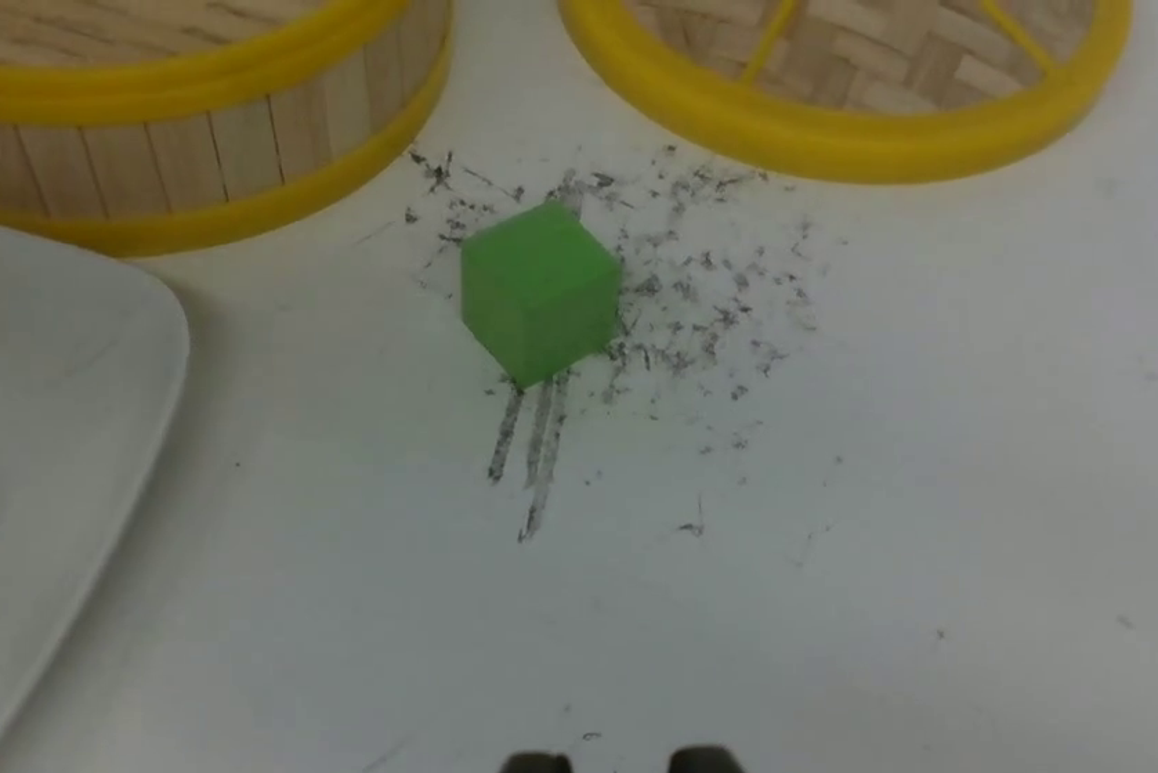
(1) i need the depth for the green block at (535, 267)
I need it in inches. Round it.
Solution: Approximately 14in.
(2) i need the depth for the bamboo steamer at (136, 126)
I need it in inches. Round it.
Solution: Approximately 14in.
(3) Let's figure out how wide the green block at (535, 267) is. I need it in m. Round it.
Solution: It's about 0.05m across.
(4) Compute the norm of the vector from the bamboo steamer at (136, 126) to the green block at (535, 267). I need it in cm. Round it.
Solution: About 12cm.
